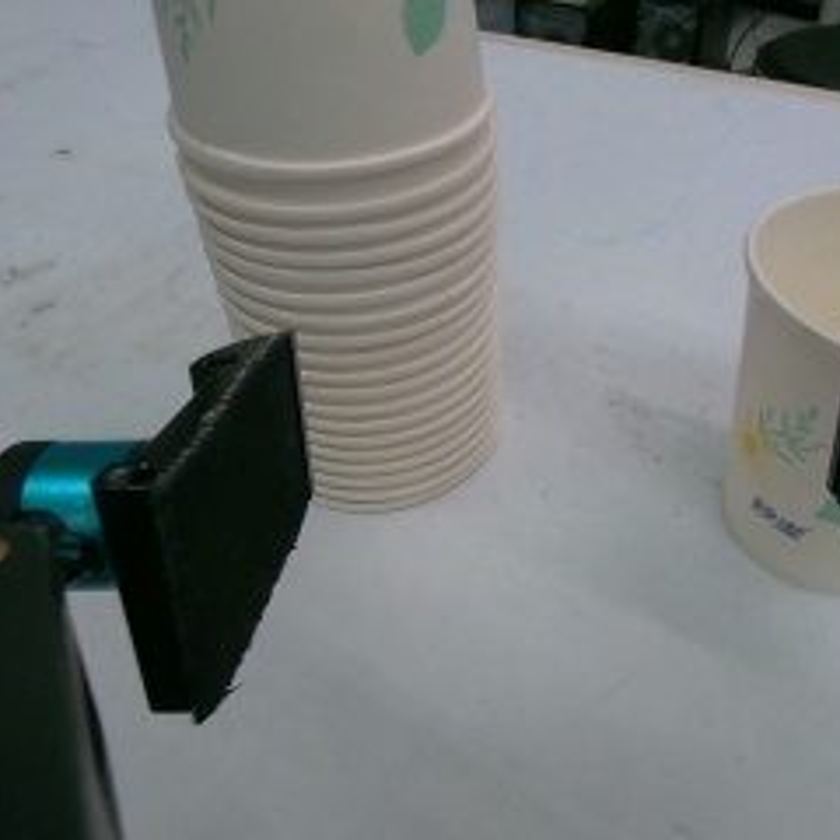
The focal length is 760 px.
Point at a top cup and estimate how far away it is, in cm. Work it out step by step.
Location: (316, 82)
Edges: (169, 84), (484, 84)
Apparent size = 484 − 169 = 315 px
Real size ≈ 6.2 cm
Depth = focal length × real size ÷ apparent size = 760 × 6.2 ÷ 315 = 15.0 cm
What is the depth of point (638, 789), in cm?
16.0
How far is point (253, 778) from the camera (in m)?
0.161
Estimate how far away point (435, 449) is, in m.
0.205
